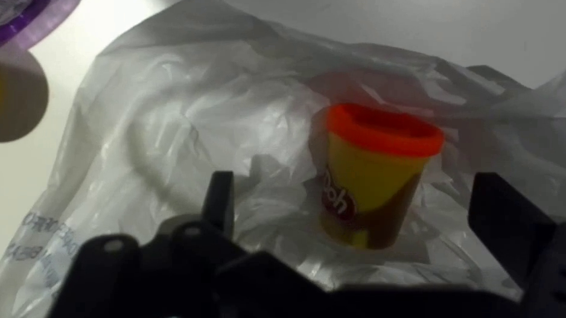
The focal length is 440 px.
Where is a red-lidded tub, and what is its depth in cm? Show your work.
Pixel: (374, 178)
Edges: (361, 248), (388, 111)
Size in pixels = sqrt((388 - 361)^2 + (248 - 111)^2) = 140 px
True size ≈ 6.3 cm
Distance = focal length * true size / size in pixels = 440 * 6.3 / 140 = 19.8 cm
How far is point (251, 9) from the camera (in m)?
0.208
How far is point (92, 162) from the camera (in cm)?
19.1
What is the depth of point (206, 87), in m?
0.193
